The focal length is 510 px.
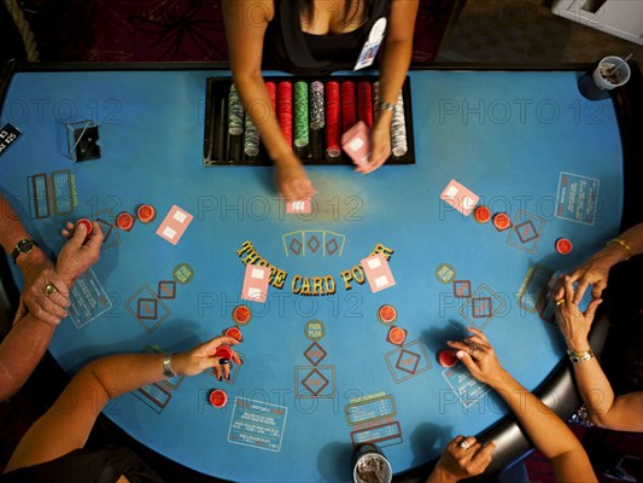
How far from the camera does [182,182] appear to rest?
74.8 inches

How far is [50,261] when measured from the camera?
1.82m

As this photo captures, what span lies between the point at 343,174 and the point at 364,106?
0.28 m

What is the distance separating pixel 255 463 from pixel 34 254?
1066 mm

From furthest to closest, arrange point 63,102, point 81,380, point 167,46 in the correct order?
point 167,46, point 63,102, point 81,380

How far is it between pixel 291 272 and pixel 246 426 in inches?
21.7

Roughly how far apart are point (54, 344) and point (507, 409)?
5.30 ft

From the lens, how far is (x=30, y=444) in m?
1.55

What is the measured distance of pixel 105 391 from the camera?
1689 millimetres

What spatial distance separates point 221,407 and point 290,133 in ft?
3.32

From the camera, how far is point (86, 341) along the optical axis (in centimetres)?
181

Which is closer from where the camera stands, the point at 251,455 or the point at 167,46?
the point at 251,455

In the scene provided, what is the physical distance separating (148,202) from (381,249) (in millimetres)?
875

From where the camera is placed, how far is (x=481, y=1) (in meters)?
2.61

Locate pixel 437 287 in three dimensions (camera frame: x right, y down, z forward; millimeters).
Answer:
(415, 167, 1837)

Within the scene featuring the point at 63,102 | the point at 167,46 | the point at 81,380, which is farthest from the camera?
the point at 167,46

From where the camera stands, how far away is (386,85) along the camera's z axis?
6.12 ft

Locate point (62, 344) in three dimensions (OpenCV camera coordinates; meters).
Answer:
(-0.93, 0.37, 1.82)

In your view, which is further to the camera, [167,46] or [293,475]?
[167,46]

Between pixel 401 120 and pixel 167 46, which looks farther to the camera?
pixel 167 46

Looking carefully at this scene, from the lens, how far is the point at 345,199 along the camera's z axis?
6.20 ft

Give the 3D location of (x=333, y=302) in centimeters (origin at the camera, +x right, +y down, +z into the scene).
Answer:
(4, 22, 181)

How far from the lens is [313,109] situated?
194cm
